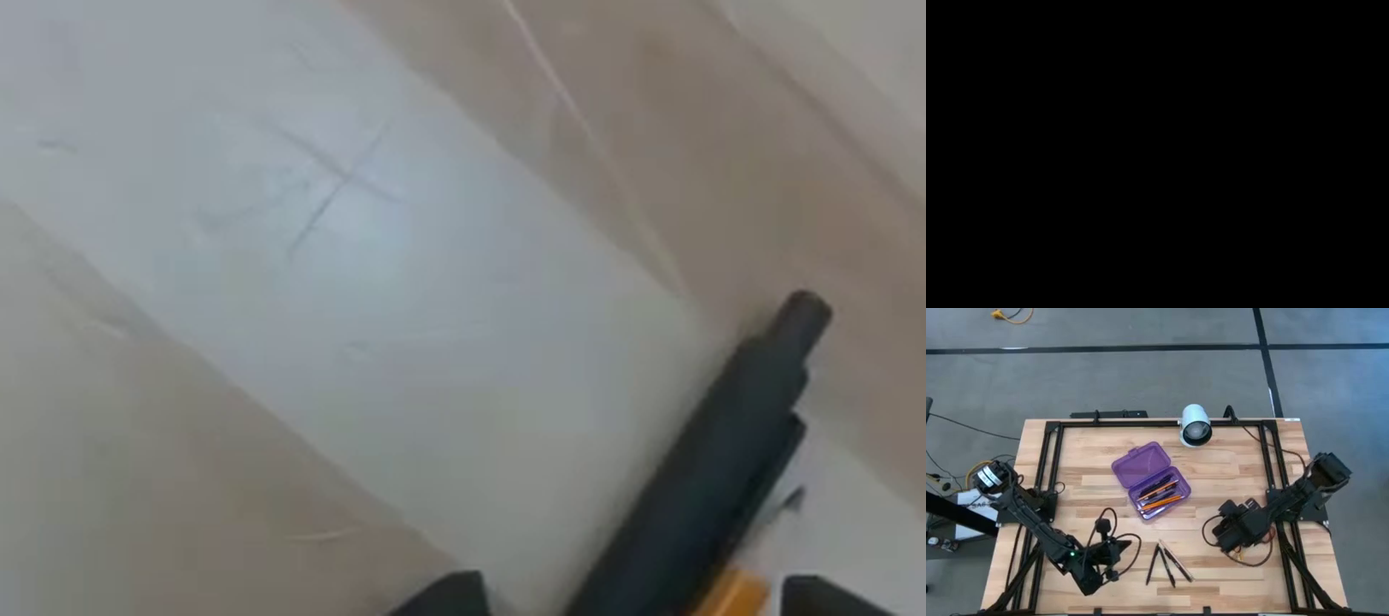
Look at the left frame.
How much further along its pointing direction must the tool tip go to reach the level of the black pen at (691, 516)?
0.3 inches
